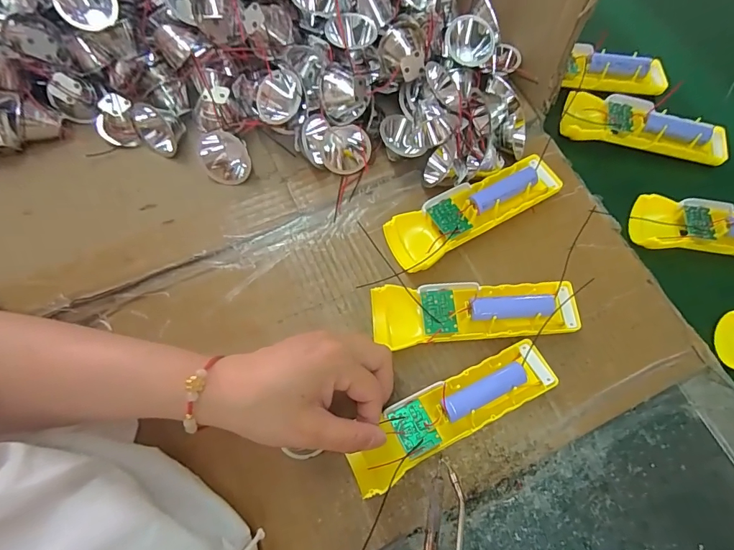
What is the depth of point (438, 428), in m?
0.284
